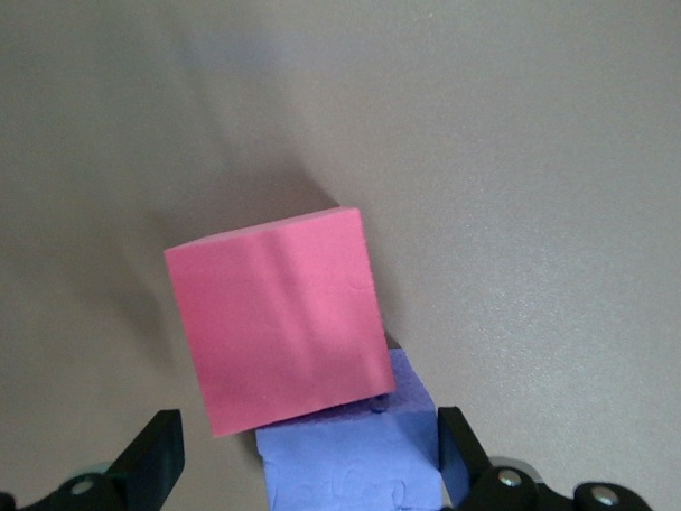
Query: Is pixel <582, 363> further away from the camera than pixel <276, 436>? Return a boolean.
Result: true
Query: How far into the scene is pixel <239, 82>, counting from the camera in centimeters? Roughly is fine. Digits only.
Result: 18
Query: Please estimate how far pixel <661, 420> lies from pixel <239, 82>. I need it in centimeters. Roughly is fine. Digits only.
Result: 25
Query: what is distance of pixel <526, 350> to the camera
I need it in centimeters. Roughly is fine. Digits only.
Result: 20
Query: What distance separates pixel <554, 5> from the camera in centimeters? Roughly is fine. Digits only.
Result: 18
